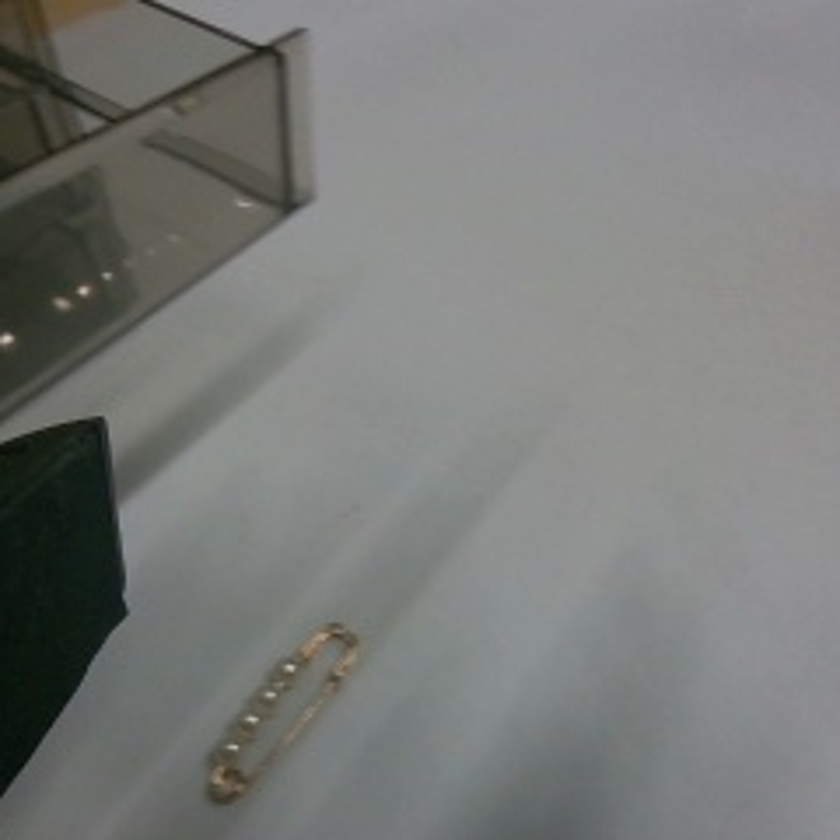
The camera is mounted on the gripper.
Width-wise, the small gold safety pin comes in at 1 cm.
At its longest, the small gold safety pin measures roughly 4 cm.
